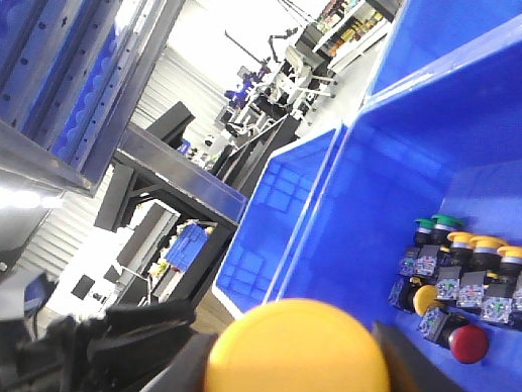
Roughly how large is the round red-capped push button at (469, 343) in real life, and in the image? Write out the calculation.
Physical size ≈ 3.5 cm
Edges: (452, 350), (486, 338)
Apparent size = √((486 - 452)² + (350 - 338)²) = 36 px
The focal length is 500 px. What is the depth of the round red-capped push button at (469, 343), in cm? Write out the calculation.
Depth = focal length × physical size / apparent size = 500 × 3.5 / 36 = 48.6 cm
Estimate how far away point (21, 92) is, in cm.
47.1
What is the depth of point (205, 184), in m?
1.076
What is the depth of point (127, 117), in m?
1.003
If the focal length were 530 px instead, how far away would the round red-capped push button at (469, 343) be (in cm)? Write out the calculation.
Depth = focal length × physical size / apparent size = 530 × 3.5 / 36 = 51.5 cm
